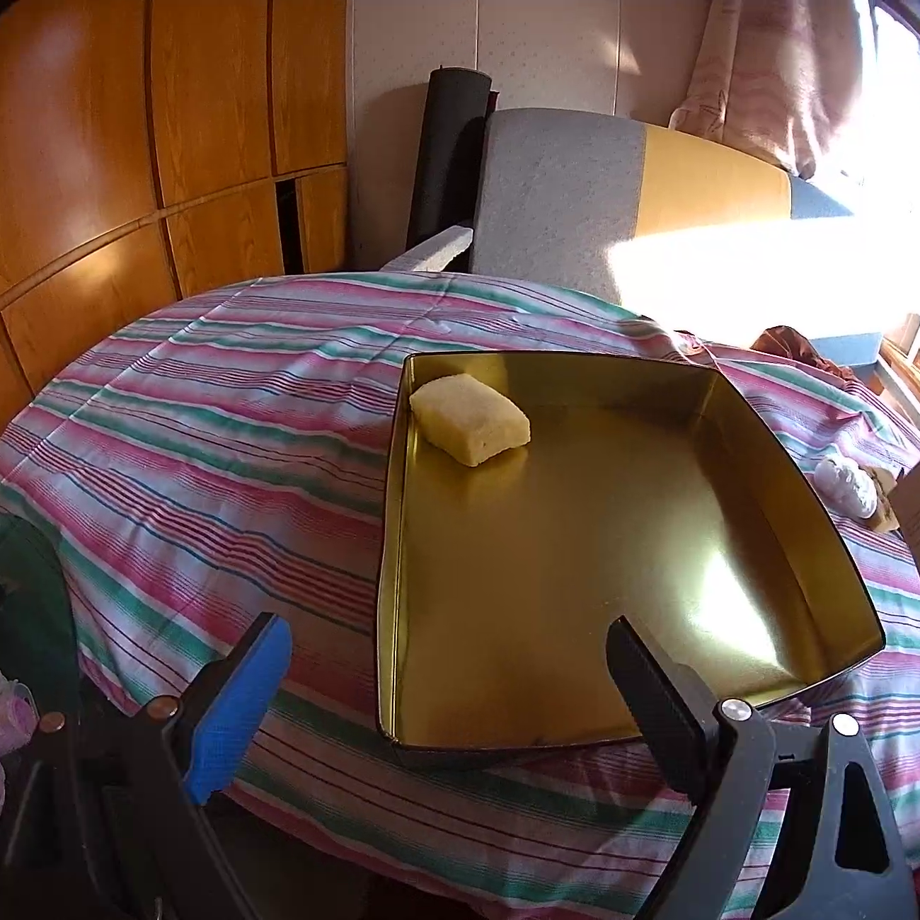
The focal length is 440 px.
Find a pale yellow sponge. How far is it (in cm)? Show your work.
Location: (470, 418)
Edge pixels: (419, 387), (510, 449)
Span in pixels = √((510 − 419)² + (449 − 387)²) = 110 px
Physical span ≈ 7.8 cm
Depth = focal length × physical span / span in pixels = 440 × 7.8 / 110 = 31.2 cm
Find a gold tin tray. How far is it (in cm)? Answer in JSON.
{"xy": [591, 565], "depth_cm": 24.5}
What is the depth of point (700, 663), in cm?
19.9
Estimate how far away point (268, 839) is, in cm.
14.4
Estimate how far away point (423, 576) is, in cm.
24.0
